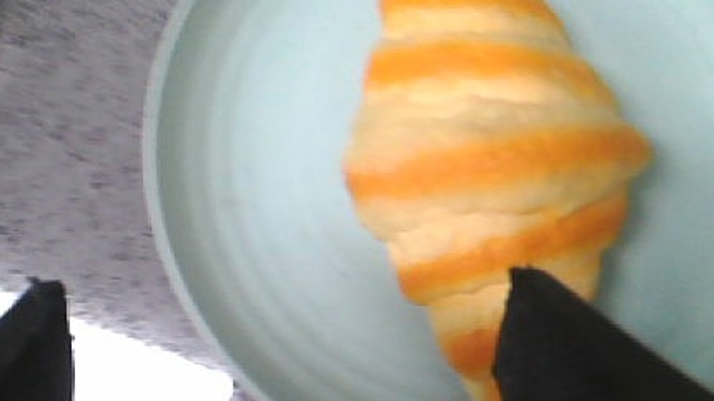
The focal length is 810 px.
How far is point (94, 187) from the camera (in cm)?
27.5
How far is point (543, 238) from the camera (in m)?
0.219
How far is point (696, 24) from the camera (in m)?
0.256
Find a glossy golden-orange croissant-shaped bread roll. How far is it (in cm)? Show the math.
Location: (493, 158)
Edge pixels: (368, 226), (591, 68)
Span in pixels = √((591 − 368)² + (226 − 68)²) = 273 px
Physical span ≈ 7.8 cm
Depth = focal length × physical span ÷ span in pixels = 810 × 7.8 ÷ 273 = 23.1 cm
